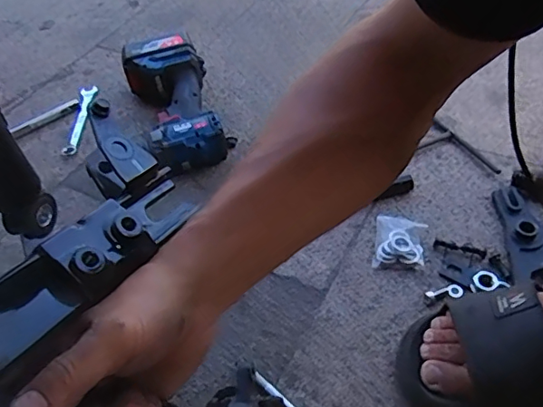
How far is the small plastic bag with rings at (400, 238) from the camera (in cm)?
59.8
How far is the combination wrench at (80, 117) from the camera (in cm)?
81.6
